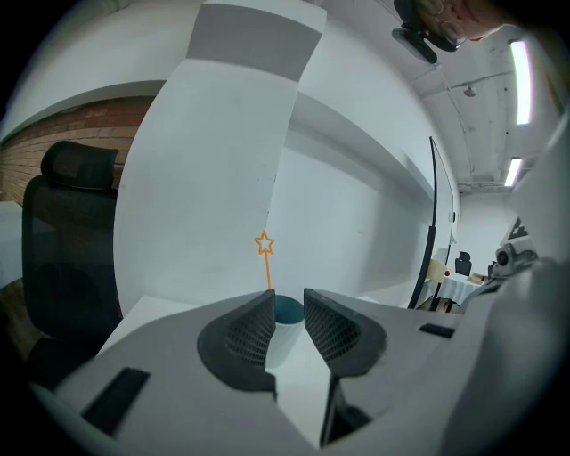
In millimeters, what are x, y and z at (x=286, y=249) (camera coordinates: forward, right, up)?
(562, -6, -98)

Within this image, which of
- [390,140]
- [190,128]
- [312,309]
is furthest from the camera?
[390,140]

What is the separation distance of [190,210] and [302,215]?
1.377 feet

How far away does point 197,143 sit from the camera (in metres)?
0.25

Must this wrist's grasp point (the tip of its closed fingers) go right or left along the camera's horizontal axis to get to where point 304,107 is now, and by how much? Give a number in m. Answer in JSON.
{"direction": "right", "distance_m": 0.056}

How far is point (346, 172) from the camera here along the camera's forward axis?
0.64 metres

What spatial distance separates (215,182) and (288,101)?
1.051 ft

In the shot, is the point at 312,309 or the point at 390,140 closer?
the point at 312,309

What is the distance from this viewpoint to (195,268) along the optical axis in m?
0.27

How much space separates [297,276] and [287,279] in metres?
0.05

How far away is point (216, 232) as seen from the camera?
11.29 inches

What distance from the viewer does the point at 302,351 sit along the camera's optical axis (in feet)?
0.72

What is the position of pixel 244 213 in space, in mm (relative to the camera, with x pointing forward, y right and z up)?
(305, -101, 31)

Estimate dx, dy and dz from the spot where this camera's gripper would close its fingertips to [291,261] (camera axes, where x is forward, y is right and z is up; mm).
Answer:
(468, 10, -99)

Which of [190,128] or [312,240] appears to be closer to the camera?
[190,128]

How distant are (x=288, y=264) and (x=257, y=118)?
1.759ft

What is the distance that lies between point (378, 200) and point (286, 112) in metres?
0.74

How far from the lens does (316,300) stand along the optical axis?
82mm

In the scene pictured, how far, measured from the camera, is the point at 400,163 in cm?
59.1

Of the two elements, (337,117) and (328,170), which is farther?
(328,170)

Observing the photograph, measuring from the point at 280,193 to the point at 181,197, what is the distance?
0.36 m

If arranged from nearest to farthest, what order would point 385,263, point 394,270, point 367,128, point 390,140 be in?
1. point 367,128
2. point 390,140
3. point 385,263
4. point 394,270

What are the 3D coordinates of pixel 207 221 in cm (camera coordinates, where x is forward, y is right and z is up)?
(27.7, -18.2, 1.2)

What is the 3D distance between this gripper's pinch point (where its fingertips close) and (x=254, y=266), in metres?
0.24

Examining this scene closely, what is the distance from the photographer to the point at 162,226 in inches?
9.49

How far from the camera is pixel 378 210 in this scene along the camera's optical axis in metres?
0.76

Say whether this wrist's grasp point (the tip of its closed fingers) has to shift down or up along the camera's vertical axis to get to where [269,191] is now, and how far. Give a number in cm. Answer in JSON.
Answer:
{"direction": "up", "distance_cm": 13.9}
